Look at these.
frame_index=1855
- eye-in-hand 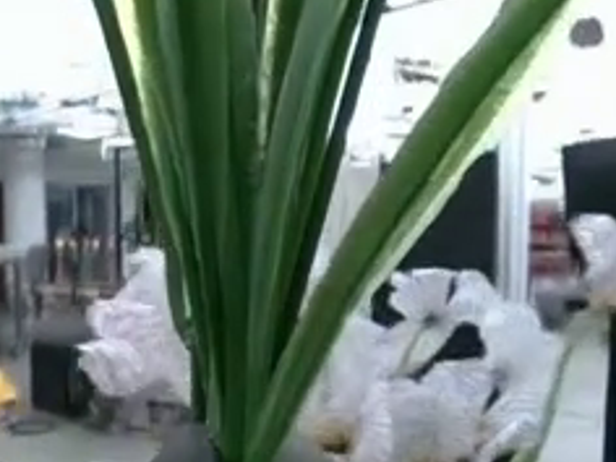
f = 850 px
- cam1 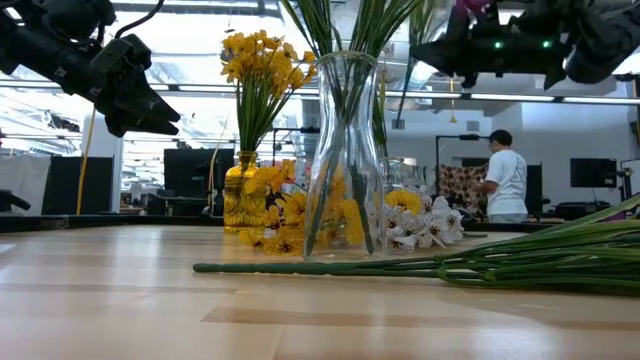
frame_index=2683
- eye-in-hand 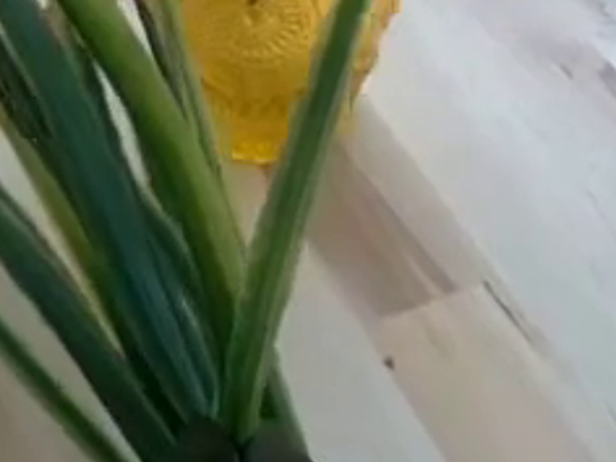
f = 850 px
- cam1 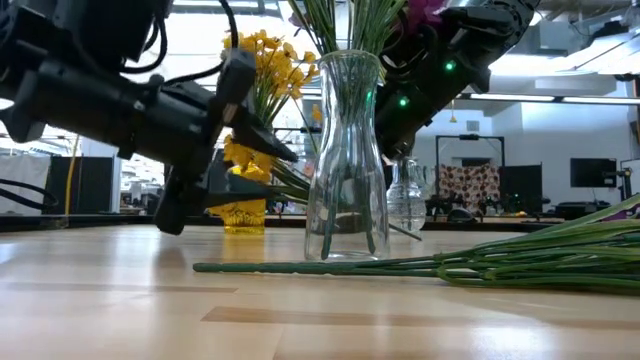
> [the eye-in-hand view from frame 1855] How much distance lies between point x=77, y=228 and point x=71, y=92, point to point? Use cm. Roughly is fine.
Approximately 79 centimetres.
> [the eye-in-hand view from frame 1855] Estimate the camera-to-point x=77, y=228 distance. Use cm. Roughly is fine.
It's 478 centimetres away.
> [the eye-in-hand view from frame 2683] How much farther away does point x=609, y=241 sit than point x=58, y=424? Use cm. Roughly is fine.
Just about 8 centimetres.
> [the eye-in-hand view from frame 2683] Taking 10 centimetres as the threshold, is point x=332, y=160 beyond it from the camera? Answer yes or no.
Yes.
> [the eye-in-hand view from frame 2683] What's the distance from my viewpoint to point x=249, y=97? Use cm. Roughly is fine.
That's 23 centimetres.
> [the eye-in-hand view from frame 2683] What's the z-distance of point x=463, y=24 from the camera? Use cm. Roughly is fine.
About 31 centimetres from the camera.
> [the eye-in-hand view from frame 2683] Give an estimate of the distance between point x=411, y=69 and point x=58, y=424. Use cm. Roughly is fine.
Straight line: 17 centimetres.
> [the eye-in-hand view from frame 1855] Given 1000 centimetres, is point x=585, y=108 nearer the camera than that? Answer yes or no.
Yes.
